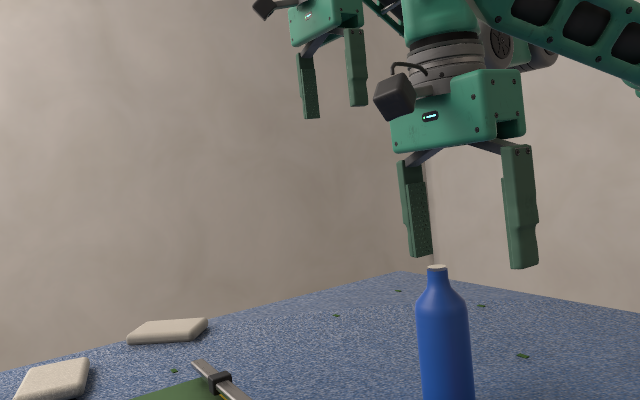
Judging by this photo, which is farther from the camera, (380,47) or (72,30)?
(380,47)

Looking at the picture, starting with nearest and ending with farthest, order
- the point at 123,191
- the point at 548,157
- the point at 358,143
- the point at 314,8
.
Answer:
the point at 314,8 → the point at 123,191 → the point at 548,157 → the point at 358,143

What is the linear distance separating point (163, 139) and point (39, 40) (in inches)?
24.24

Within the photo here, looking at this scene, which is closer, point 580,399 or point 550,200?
point 580,399

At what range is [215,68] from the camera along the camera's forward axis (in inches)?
95.69

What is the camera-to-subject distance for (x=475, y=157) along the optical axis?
279.5 cm

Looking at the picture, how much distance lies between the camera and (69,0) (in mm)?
2101

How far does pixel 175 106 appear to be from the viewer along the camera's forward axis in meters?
2.330

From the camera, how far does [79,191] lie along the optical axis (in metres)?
2.120

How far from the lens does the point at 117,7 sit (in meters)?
2.199

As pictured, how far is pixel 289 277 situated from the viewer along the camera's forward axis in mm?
2639

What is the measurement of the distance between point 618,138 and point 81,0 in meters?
2.330

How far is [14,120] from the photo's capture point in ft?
6.558

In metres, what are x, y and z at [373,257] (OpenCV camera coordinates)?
(0.309, 0.332, 2.925)

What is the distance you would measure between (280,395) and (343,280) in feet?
7.147

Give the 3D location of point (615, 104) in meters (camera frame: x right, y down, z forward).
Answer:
(1.241, -0.401, 2.129)

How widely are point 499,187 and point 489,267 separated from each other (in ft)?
1.499

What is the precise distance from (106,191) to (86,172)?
0.112 meters

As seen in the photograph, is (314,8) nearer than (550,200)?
Yes

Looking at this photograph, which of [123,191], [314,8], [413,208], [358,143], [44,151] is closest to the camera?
[413,208]

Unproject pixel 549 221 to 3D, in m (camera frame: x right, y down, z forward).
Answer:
(1.113, 0.104, 2.458)

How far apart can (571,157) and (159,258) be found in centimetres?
193.4

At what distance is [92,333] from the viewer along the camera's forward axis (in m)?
2.146
